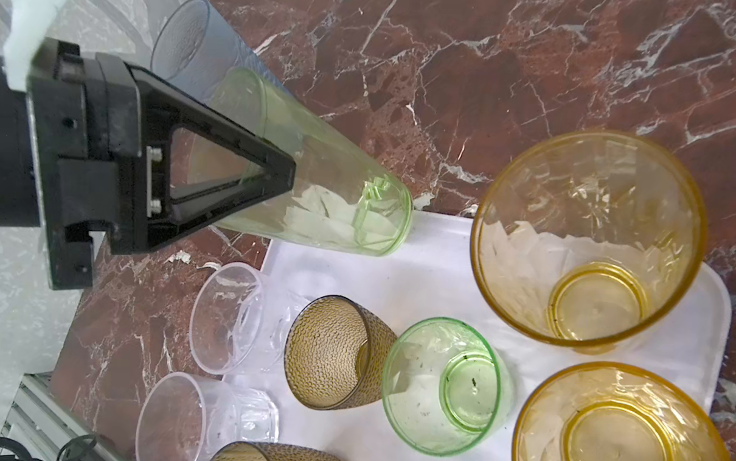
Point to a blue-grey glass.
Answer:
(191, 39)

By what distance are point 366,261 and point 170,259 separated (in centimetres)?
31.3

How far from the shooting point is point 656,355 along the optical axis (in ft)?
0.78

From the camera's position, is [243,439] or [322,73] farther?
[322,73]

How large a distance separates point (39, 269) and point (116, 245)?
0.68m

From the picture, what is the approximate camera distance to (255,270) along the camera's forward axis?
429mm

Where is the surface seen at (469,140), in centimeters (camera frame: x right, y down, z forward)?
(9.1, -7.2, 37.2)

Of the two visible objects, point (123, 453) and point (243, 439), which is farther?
point (123, 453)

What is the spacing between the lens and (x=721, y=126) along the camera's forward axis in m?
0.27

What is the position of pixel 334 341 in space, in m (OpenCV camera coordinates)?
(-0.022, 0.072, 0.276)

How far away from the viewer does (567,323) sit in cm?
27.2

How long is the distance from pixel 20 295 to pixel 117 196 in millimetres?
702

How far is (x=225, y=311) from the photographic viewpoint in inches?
18.34

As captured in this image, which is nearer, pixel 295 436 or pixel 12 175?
pixel 12 175

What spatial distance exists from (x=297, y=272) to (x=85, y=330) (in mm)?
408

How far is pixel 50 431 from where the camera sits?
0.58 meters

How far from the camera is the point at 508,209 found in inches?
7.44

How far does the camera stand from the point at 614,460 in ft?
0.74
